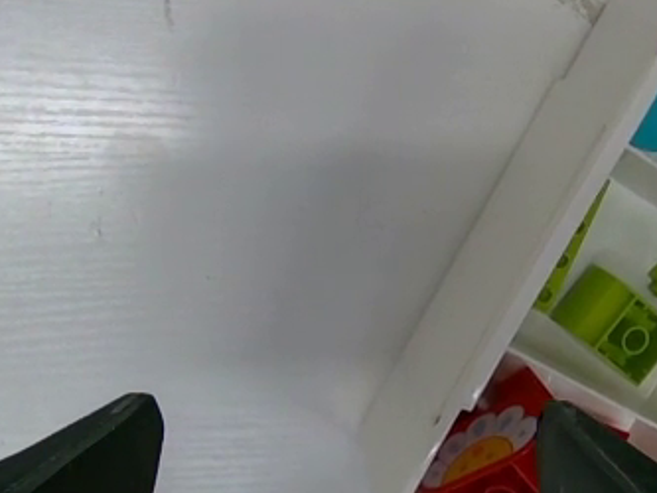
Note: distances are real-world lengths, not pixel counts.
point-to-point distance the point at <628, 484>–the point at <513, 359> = 9 inches.
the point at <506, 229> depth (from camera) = 12 inches.
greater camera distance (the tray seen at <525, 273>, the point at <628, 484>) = The tray seen at <525, 273>.
